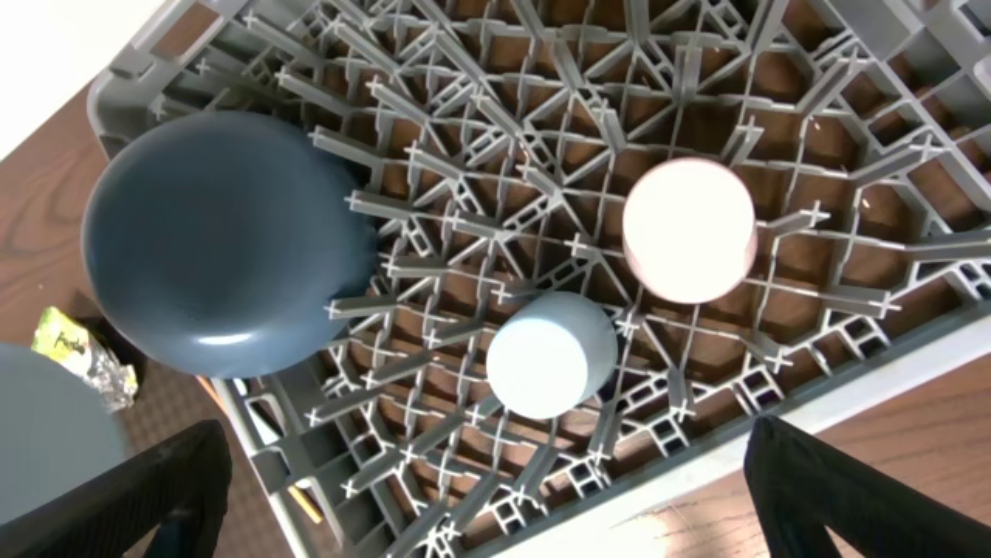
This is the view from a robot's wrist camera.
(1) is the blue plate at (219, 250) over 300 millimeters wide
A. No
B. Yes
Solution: A.
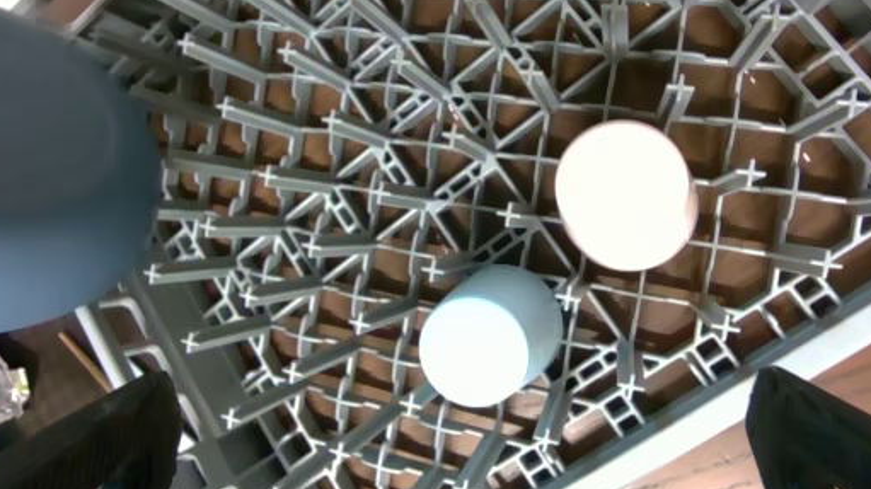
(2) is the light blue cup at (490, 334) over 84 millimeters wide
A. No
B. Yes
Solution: A.
